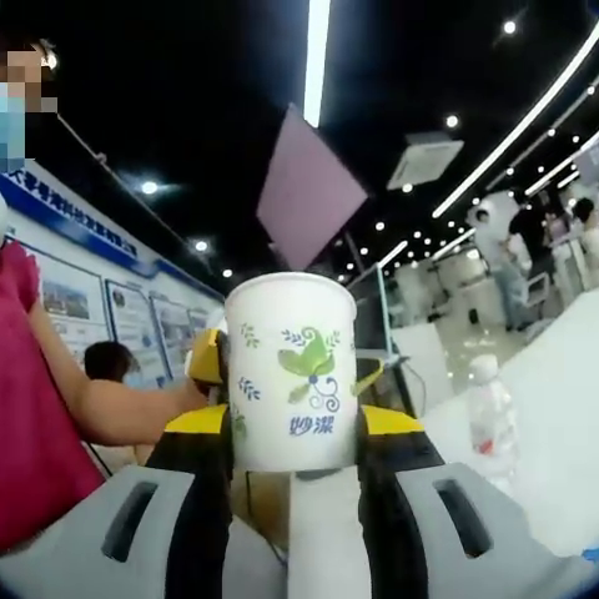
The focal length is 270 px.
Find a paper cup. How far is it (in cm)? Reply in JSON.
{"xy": [292, 372], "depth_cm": 9.6}
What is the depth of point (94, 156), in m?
1.62
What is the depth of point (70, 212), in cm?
146.9
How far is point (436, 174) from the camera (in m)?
3.02
